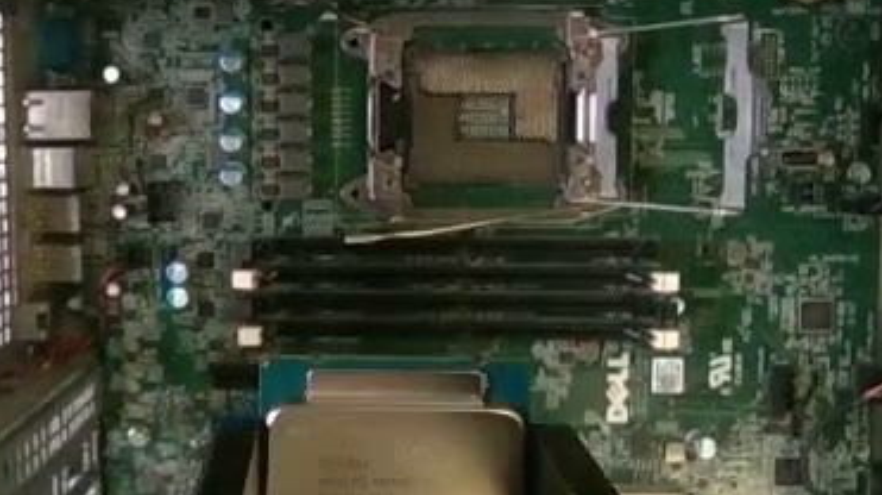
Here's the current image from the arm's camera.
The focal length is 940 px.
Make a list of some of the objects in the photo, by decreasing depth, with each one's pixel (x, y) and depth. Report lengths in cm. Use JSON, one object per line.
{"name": "black memory slot", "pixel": [329, 324], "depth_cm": 35.0}
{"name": "black memory slot", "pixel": [284, 298], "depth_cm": 34.9}
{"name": "black memory slot", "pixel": [438, 274], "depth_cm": 34.7}
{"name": "metal CPU socket", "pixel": [495, 117], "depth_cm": 34.4}
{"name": "black memory slot", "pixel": [559, 248], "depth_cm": 34.4}

